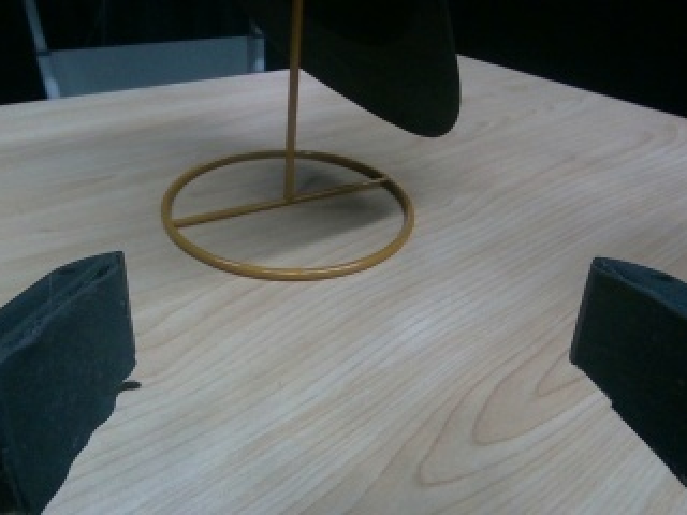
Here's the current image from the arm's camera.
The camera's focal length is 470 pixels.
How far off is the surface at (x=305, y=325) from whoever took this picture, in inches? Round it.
Around 9in.
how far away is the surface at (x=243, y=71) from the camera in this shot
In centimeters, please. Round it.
185cm or so.
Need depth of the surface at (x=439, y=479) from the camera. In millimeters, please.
Roughly 160mm from the viewpoint.
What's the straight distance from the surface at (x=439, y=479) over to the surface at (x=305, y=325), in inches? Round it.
I get 3in.
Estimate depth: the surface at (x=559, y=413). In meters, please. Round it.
Estimated at 0.19m.
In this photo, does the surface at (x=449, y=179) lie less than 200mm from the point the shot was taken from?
No.
